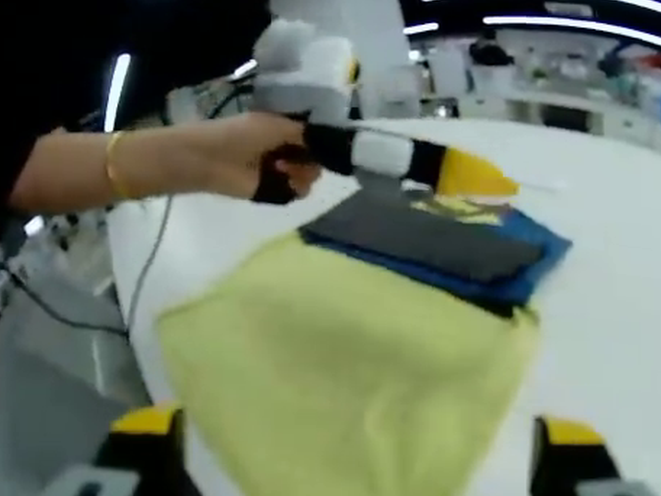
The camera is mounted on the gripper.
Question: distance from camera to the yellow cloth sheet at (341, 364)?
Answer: The yellow cloth sheet at (341, 364) sits about 22.4 centimetres away.

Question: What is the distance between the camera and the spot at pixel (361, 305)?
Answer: The depth is 27.9 centimetres.

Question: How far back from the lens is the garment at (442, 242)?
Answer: 32.5 centimetres or so.

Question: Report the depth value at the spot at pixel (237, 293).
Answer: Close to 34.8 centimetres.

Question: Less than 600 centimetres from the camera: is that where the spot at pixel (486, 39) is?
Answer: yes

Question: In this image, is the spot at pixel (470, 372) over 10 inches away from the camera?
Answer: no

